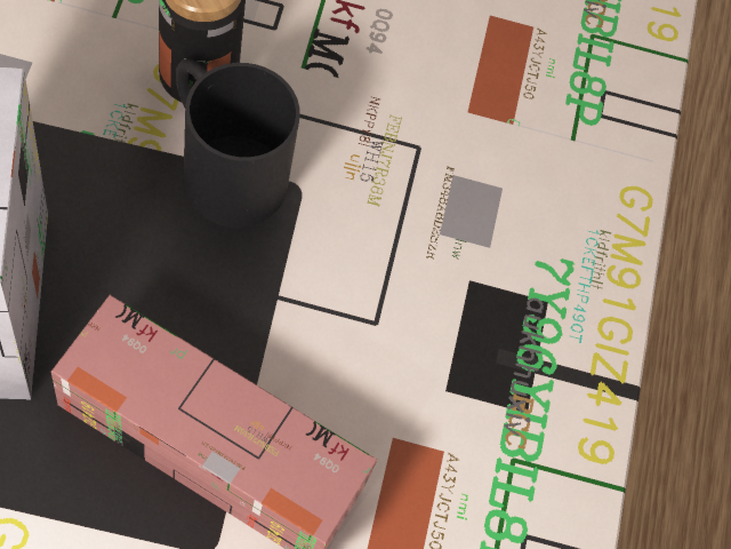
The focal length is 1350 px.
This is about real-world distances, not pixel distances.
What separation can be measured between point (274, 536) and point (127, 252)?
0.243m

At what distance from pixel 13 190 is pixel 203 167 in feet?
0.602

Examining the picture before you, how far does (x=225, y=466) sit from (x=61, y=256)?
8.91 inches

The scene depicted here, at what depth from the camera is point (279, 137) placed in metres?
1.023

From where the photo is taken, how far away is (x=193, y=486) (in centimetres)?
92.3

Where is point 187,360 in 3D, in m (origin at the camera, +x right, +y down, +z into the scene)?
(-0.119, 0.058, 0.900)

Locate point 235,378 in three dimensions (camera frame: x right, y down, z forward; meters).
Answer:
(-0.087, 0.069, 0.900)

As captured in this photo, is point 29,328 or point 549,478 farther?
point 549,478

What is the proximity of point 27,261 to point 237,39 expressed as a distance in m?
0.237

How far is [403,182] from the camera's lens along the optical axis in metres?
1.060

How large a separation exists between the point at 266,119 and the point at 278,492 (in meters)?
0.297

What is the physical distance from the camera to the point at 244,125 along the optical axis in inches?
40.79

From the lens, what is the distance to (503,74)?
1116 mm

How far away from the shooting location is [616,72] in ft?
3.714

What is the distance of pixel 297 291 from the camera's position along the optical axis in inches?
39.71

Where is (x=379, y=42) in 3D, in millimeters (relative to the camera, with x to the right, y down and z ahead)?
(12, -190, 1113)

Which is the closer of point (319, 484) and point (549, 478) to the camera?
point (319, 484)

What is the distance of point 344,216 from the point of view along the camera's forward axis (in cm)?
104.0

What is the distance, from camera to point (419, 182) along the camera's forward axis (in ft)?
3.485

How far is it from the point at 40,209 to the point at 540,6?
464mm
